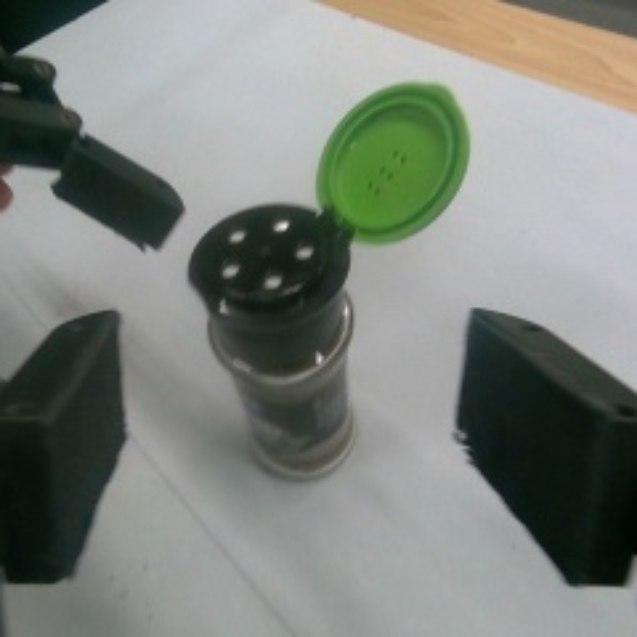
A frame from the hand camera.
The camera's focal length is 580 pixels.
To bring the jar at (282, 359) to the green flip lid at (394, 163), should the robot move it toward the left or the right side of the image?
Answer:
Right
The green flip lid at (394, 163) is the goal: which vertical direction on screen gets the jar at (282, 359) there?
Answer:
Up
Does the green flip lid at (394, 163) have a width smaller than 2 cm?
Answer:
No
